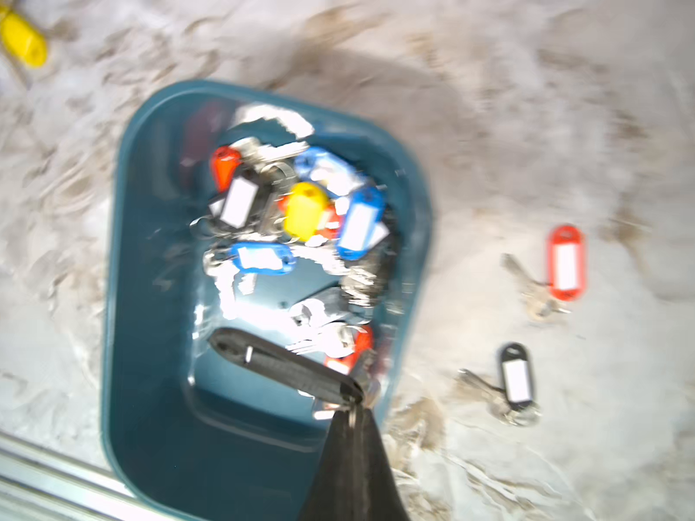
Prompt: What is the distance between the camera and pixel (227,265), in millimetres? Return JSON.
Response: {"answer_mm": 220}

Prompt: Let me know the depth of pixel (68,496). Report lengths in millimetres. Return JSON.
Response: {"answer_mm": 289}

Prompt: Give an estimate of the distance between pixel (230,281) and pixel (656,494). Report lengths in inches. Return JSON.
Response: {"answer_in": 15}

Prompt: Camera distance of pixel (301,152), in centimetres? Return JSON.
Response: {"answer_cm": 20}

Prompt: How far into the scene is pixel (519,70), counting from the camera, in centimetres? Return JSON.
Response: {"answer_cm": 18}

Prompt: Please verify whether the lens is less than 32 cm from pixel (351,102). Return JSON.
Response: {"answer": true}

